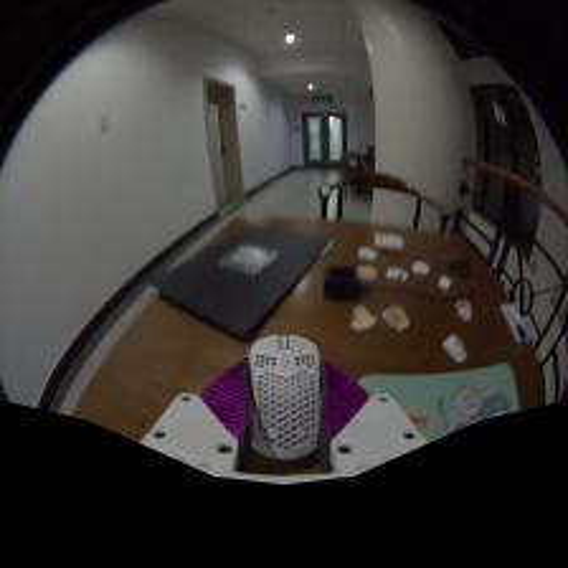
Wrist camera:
is the camera less than 0.65 metres away from the surface at x=130, y=143 No
I'd like the distance from the camera to the surface at x=419, y=183. It's roughly 1.18 metres from the lens.
From where this photo was taken, how far away is the surface at x=110, y=272? About 1.36 metres.
Quick one: depth of the surface at x=193, y=330? The depth is 0.28 metres.
How far is the surface at x=330, y=105 from where the picture was taken? Roughly 4.72 metres.
